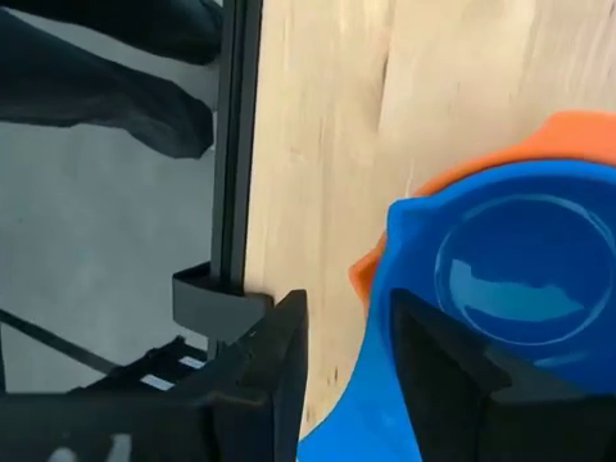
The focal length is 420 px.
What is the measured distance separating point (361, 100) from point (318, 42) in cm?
2.9

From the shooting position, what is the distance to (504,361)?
0.07 metres

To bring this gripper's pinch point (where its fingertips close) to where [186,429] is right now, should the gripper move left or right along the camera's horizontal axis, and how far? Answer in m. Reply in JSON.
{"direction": "left", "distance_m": 0.022}

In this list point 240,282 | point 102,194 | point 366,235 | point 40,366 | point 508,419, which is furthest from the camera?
point 40,366

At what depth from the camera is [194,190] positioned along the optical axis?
4.216ft

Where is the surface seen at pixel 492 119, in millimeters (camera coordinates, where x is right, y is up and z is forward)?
(64, 38, 143)

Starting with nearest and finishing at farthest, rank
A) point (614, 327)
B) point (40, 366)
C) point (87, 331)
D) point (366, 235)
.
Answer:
point (614, 327) → point (366, 235) → point (87, 331) → point (40, 366)

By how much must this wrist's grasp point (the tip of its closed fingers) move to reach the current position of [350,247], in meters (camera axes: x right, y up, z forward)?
(0.006, 0.013, 0.066)

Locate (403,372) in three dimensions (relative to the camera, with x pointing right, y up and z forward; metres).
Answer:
(0.021, -0.032, 0.093)

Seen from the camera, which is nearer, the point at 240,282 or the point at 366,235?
the point at 366,235

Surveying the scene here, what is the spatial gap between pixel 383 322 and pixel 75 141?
162.4cm

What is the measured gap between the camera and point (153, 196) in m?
1.36

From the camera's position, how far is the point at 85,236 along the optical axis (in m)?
1.55

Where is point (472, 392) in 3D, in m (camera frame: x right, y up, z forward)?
(0.025, -0.025, 0.062)

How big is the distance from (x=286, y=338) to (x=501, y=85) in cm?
11.7

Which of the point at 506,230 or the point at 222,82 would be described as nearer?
the point at 506,230

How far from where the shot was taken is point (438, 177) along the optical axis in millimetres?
146

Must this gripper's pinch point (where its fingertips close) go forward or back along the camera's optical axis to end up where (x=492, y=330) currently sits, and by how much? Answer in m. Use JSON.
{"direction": "forward", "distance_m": 0.033}

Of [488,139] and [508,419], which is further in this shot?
[488,139]

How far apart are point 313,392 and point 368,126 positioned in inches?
4.88

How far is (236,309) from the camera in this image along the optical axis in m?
0.20

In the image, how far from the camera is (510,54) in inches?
5.39

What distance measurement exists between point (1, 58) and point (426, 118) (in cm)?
67.6

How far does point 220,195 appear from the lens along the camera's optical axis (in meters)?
0.20

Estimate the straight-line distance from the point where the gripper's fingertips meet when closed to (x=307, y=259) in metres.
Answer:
0.08

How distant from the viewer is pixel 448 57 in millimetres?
145

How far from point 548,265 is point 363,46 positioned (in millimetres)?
101
